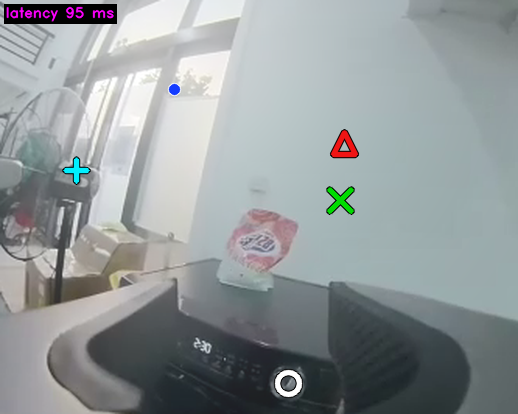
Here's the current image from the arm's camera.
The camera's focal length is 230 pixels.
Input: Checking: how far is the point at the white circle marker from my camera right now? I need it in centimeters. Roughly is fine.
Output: 40 cm.
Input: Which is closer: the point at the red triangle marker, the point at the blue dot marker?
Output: The point at the red triangle marker.
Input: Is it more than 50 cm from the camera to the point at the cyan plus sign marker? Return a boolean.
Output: True
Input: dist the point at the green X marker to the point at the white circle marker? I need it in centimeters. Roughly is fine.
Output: 93 cm.
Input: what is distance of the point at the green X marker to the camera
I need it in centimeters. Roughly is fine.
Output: 117 cm.
